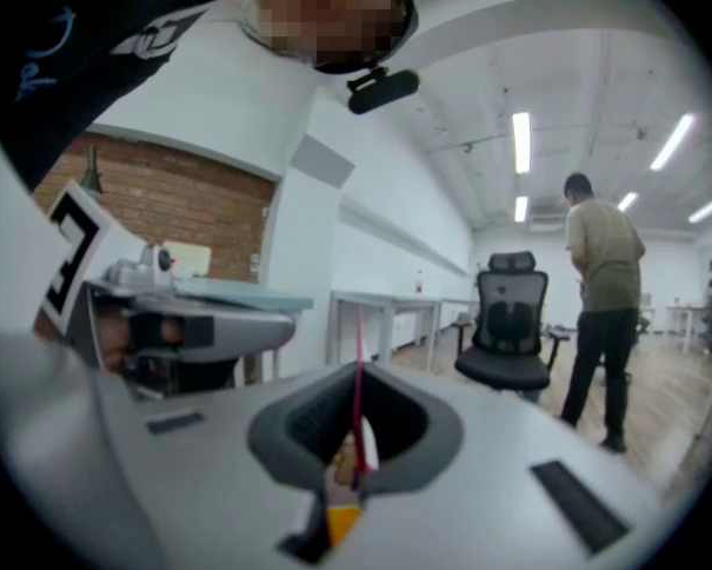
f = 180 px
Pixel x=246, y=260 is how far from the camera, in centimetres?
Looks like 95.4 cm.
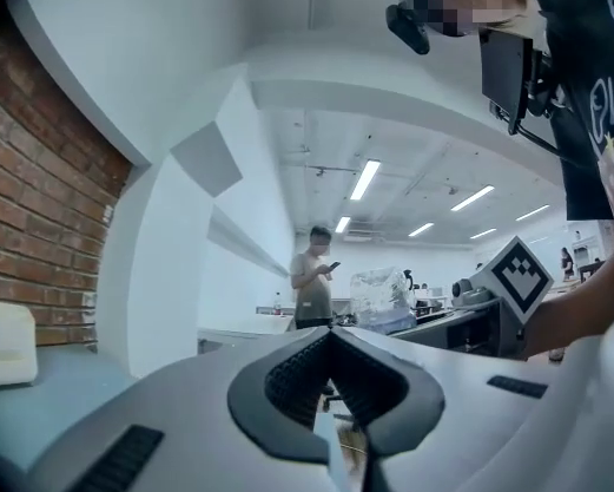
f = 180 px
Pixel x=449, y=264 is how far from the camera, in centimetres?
Looks like 442.3 cm.
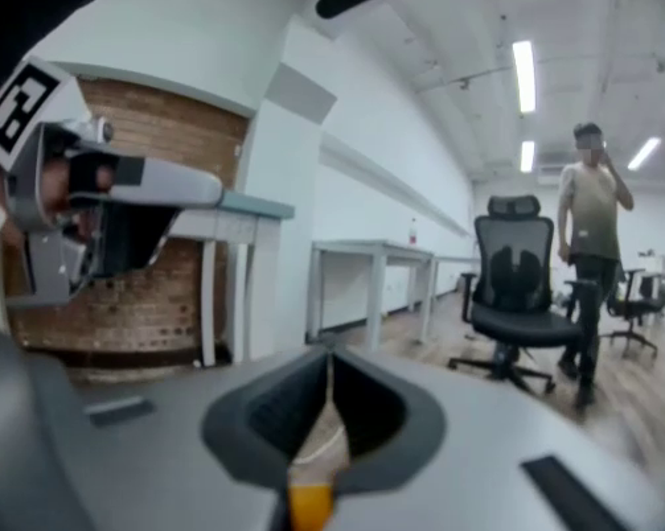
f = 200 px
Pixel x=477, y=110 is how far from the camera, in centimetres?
Looks like 238.2 cm.
